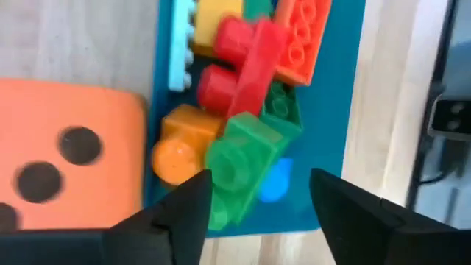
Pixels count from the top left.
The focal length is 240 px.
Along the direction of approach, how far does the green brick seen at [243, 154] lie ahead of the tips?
Roughly 0.9 centimetres
